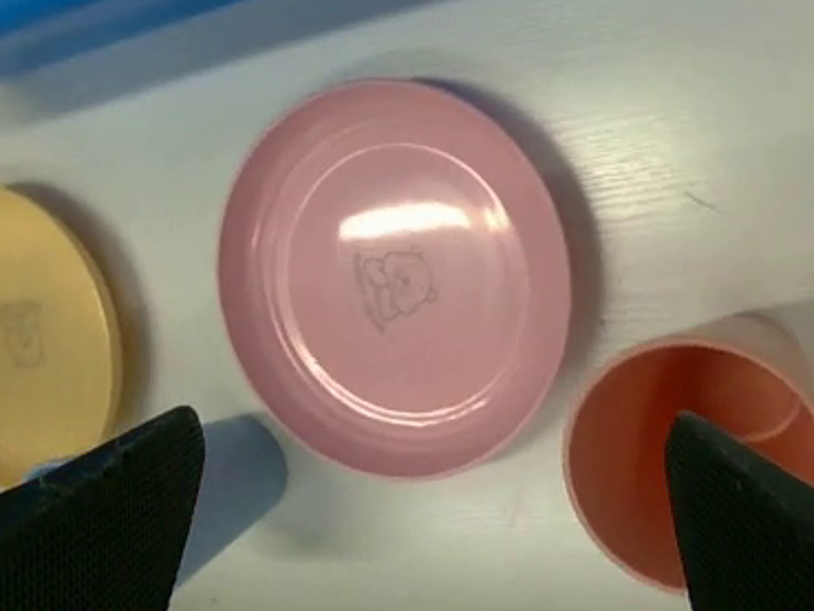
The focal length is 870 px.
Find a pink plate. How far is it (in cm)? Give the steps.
Location: (398, 294)
Edges: (394, 82), (394, 477)
Size in pixels = 477 − 82 = 395 px
Physical size ≈ 19.8 cm
Distance from the camera = focal length × physical size / size in pixels = 870 × 19.8 / 395 = 43.6 cm
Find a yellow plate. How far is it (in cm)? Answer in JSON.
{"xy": [1, 305], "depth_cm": 56.9}
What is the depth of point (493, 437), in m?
0.426
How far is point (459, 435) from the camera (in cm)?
44.1
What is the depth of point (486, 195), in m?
0.414
